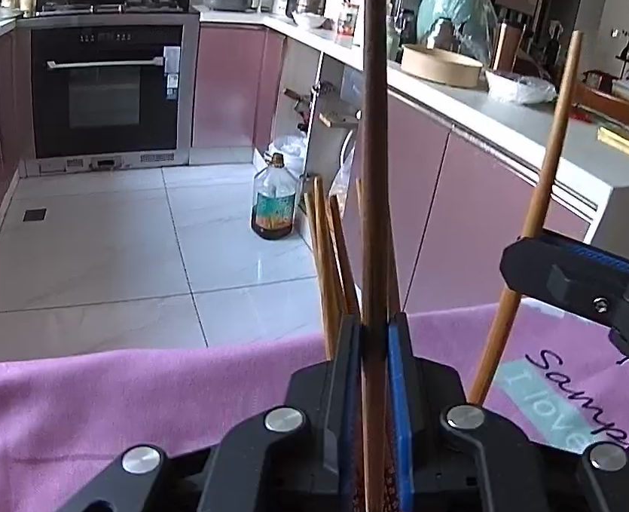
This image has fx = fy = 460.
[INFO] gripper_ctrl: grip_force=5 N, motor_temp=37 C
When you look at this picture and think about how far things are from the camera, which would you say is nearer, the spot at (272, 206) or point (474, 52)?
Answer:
point (474, 52)
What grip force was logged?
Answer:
The logged grip force was 5 N.
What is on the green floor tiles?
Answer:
The floor tiles are white rather than green, and a bottle with a dark base is standing on them.
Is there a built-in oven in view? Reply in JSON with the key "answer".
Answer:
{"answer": "yes"}
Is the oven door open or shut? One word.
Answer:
Shut
